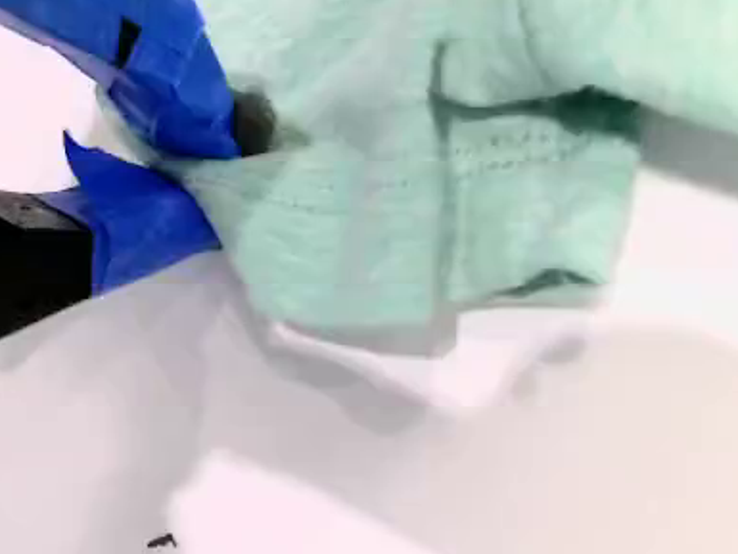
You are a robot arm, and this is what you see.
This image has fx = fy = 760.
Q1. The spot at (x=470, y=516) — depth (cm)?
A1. About 12.9 cm.

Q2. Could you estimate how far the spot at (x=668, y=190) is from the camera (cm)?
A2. About 11.9 cm.

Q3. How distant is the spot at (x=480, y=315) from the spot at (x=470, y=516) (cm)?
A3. About 3.3 cm.

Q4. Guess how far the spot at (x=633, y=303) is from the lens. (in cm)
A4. About 12.1 cm.

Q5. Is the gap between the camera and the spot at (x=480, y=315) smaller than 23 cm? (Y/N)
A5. Y.

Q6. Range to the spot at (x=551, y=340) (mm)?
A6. About 126 mm.

